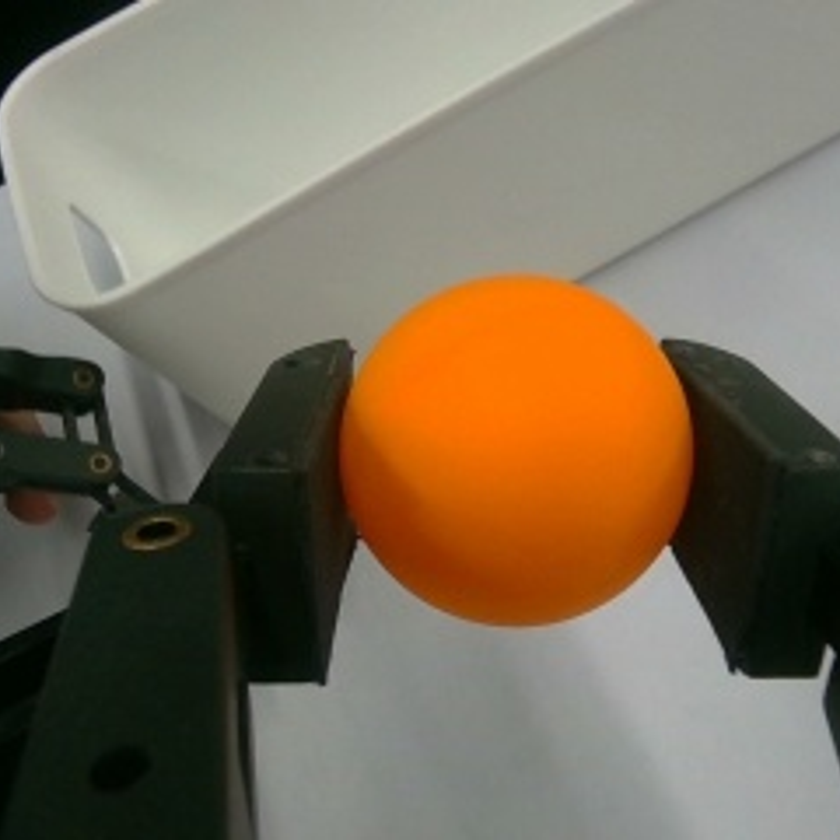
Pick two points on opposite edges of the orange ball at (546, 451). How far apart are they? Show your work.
Actual size ≈ 4.1 cm
Edge pixels: (341, 451), (694, 451)
Size in pixels = 694 − 341 = 353 px
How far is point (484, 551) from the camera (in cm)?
8.0
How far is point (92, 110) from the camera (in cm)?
22.8
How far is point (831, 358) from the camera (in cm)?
22.1
